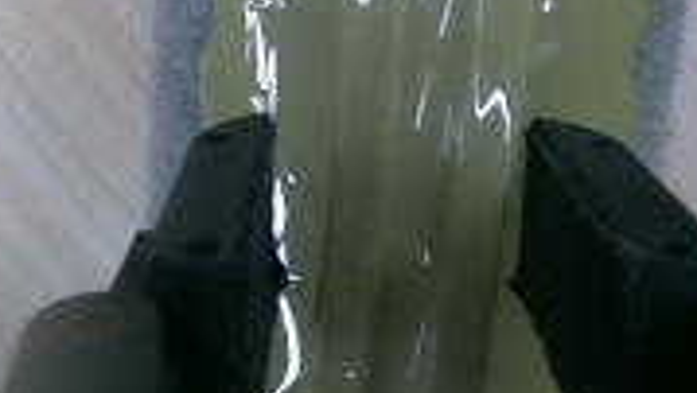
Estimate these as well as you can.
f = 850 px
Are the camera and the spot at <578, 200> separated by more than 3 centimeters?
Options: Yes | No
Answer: Yes
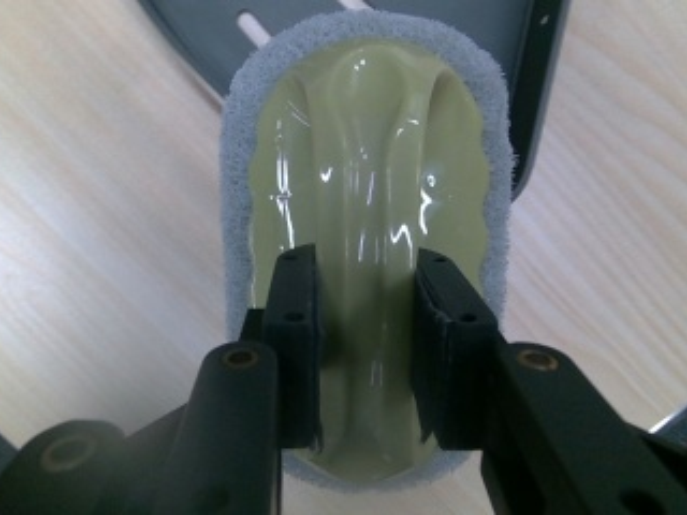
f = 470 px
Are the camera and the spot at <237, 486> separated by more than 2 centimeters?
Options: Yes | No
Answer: Yes
